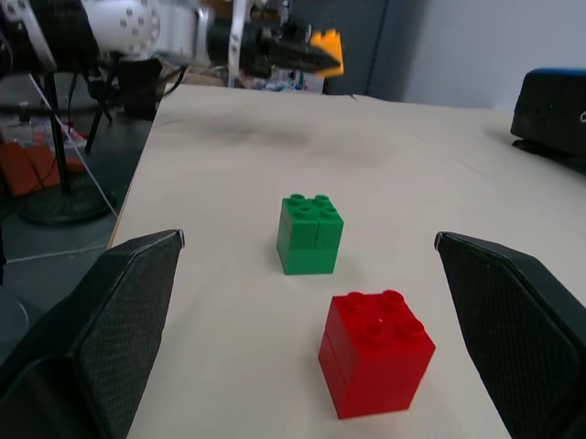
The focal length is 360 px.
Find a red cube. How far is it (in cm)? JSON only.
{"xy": [377, 349], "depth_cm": 13.0}
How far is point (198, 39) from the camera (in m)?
0.358
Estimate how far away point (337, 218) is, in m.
0.215
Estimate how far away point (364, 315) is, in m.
0.145
